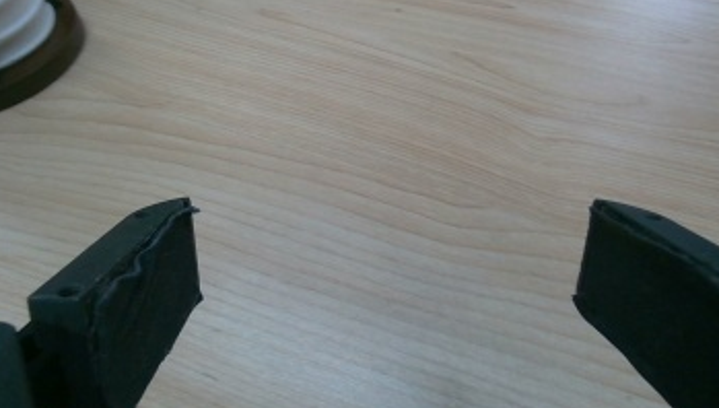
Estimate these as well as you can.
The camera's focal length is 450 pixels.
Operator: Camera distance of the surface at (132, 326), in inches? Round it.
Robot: Around 3 inches.
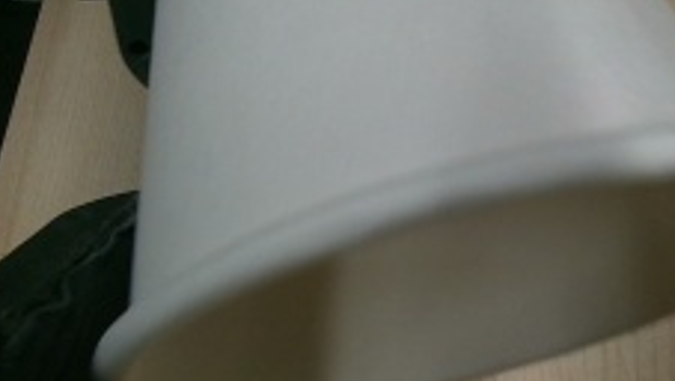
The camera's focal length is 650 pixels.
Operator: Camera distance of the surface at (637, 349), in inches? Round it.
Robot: Around 7 inches.
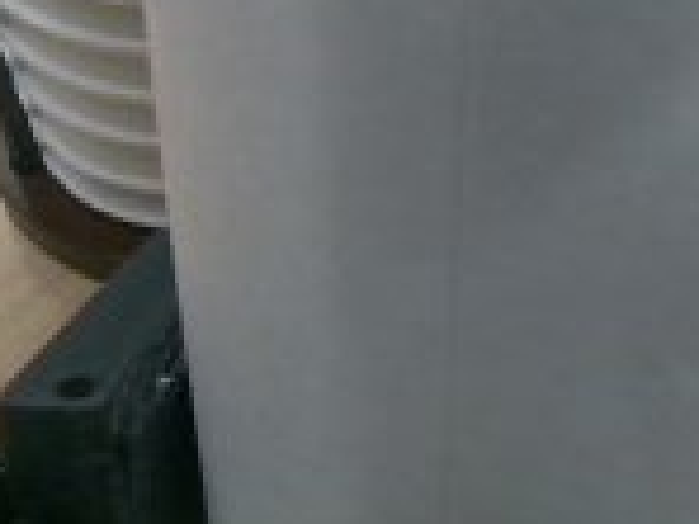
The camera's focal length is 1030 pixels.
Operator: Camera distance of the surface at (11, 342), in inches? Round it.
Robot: Around 9 inches.
